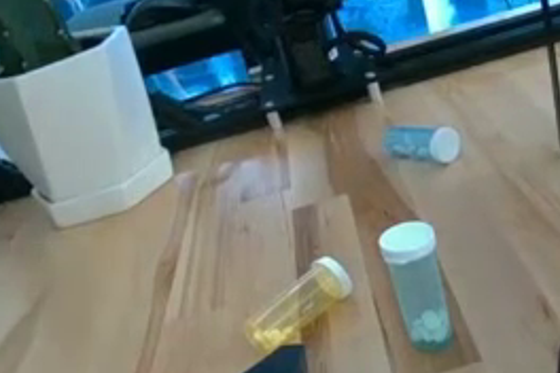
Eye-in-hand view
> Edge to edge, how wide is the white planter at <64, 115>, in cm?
12.4cm
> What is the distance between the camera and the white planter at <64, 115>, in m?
0.555m
